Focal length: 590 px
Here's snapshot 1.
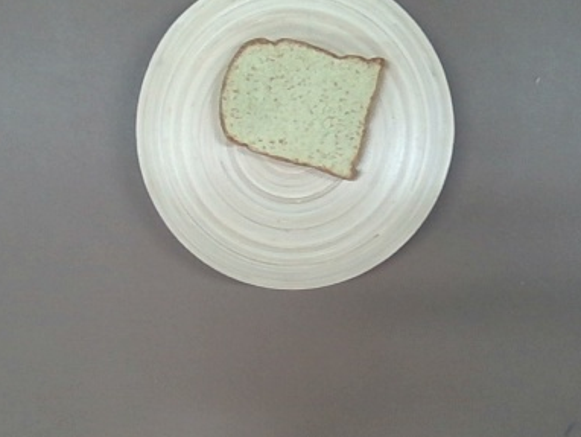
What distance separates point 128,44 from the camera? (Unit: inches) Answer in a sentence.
The camera is 23.4 inches from point 128,44.

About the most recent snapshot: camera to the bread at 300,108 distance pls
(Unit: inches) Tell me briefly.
Maybe 22.6 inches.

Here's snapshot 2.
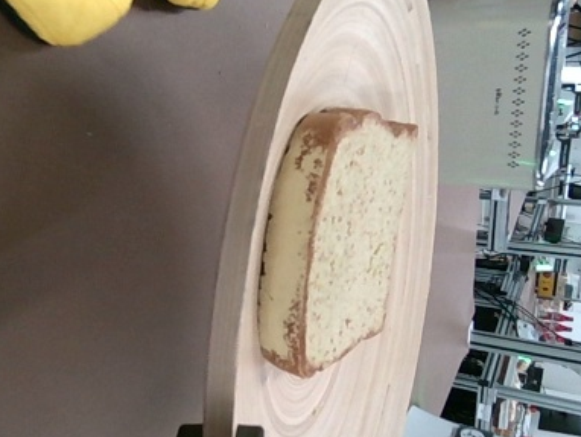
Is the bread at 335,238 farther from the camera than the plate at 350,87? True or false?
False.

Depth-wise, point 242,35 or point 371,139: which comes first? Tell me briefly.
Closer: point 371,139

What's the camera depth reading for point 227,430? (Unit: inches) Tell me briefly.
Somewhere near 5.4 inches.

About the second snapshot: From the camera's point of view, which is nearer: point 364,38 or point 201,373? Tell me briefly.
Should be point 364,38.

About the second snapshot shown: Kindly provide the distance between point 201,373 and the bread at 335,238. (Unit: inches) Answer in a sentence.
They're about 10.2 inches apart.

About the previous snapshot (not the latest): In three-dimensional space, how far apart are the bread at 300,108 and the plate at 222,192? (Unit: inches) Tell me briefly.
About 4.5 inches.

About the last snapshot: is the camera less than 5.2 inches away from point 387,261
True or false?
False.

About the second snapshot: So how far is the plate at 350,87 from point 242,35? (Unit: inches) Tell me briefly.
Straight line: 9.0 inches.

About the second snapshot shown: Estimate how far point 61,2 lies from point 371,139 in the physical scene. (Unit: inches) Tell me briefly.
Around 6.1 inches.

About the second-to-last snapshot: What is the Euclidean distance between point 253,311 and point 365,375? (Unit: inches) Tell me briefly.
Straight line: 5.6 inches.

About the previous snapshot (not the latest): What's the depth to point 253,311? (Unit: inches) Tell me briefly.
Roughly 24.9 inches from the viewpoint.

